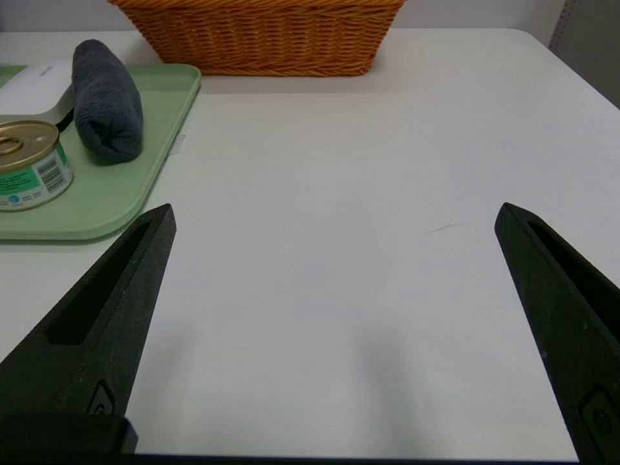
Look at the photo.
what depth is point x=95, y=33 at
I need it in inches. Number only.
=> 22
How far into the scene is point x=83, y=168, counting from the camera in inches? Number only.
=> 12
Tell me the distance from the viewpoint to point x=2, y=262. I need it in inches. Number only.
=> 10
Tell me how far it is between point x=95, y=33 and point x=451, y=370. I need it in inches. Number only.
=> 24
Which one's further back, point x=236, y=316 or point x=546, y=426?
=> point x=236, y=316
